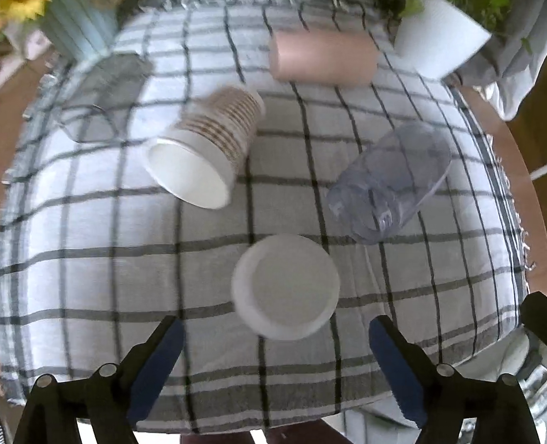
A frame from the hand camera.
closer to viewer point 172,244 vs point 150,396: point 150,396
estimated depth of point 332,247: 21.3 centimeters
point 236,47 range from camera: 28.1 centimeters
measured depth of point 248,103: 19.0 centimeters
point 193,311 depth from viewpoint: 18.2 centimeters
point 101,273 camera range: 17.8 centimeters
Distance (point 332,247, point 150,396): 17.8 centimeters
